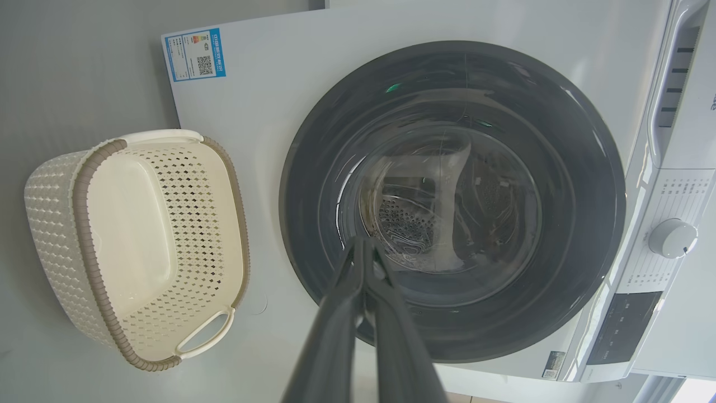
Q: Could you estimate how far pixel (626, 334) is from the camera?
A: roughly 14.7 in
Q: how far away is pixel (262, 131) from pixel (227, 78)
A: roughly 3.1 in
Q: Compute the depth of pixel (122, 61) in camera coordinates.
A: roughly 13.7 in
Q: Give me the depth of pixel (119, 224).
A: roughly 14.2 in
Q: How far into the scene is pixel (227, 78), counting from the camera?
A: roughly 14.1 in
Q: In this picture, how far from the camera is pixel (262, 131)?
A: roughly 15.1 in
